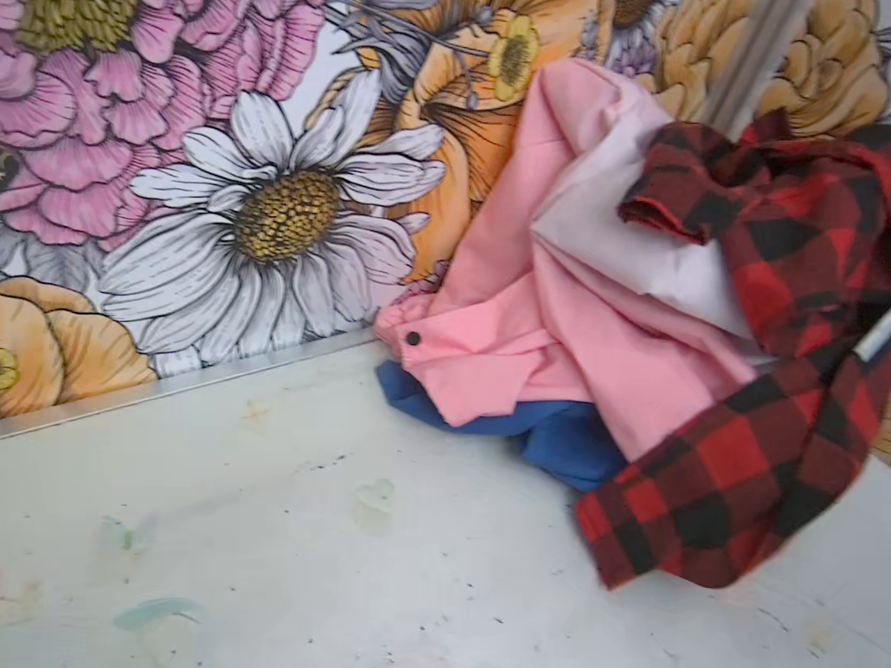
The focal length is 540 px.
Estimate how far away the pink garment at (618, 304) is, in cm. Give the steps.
Real size ≈ 29.9 cm
Edge pixels: (478, 212), (742, 385)
Size in the image = √((742 − 478)² + (385 − 212)²) = 316 px
Depth = focal length × real size ÷ size in the image = 540 × 29.9 ÷ 316 = 51.1 cm
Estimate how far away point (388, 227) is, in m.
0.562
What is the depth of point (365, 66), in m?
0.447
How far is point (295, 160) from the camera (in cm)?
46.9
